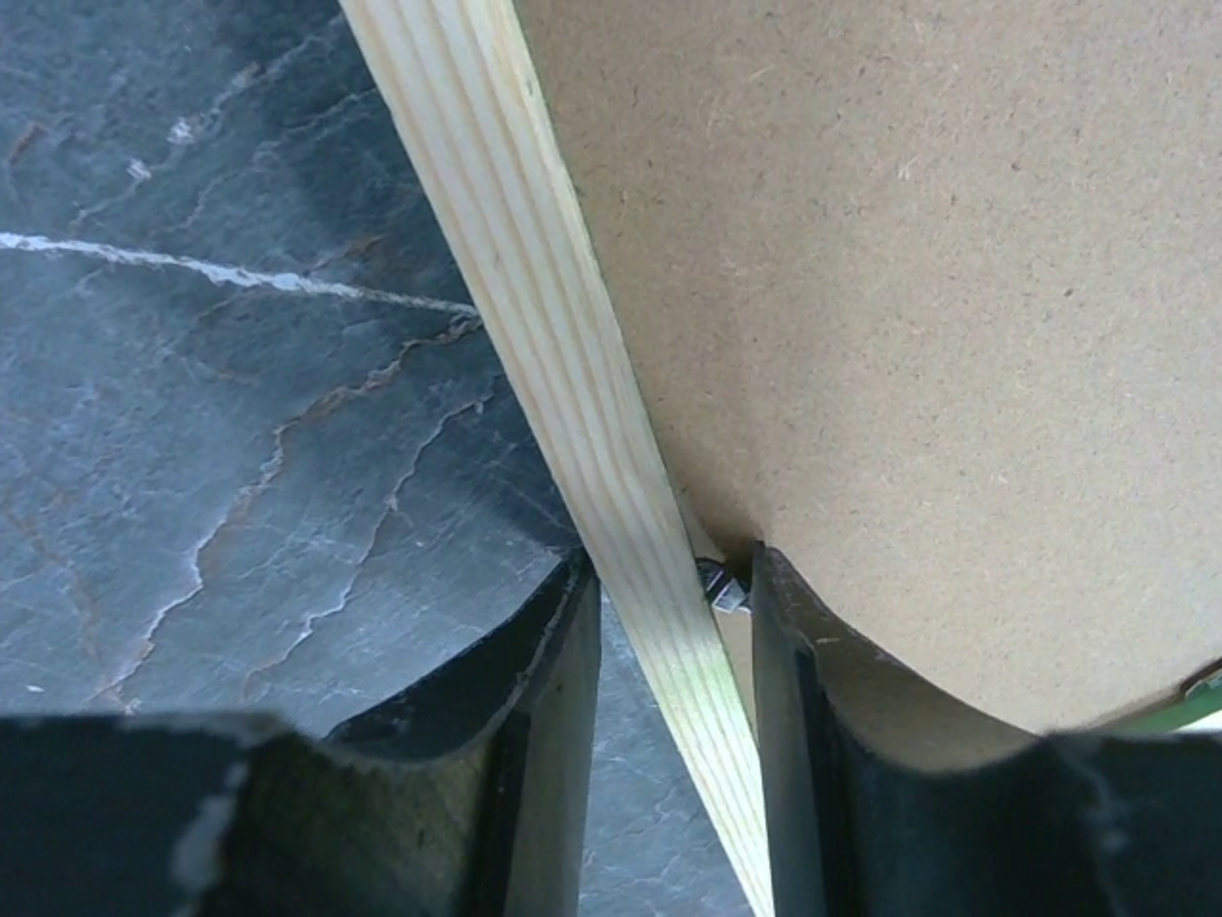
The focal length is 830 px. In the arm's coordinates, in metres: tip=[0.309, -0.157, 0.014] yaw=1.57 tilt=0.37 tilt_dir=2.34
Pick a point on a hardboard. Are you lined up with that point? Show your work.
Hardboard: at (1041, 253)
Going straight down, the gripper lands at: (676, 564)
Gap right in the picture ≈ 0.065 m
Gap up in the picture ≈ 0.050 m
Picture right, in the arm's axes = (cos(yaw), sin(yaw)) = (cos(1.57), sin(1.57)) = (0.001, 1.000)
Picture up, in the arm's axes = (-sin(yaw), cos(yaw)) = (-1.000, 0.001)
Move = gap right × picture right + gap up × picture up = 0.065 × (0.001, 1.000) + 0.050 × (-1.000, 0.001) = (-0.050, 0.065) m
Target = tip + move = (0.309, -0.157) + (-0.050, 0.065) = (0.259, -0.092) m
Length of the move = √((-0.050)² + 0.065²) = 0.082 m
Lined up (within 0.02 m)? 0.082 ≥ 0.02, so no
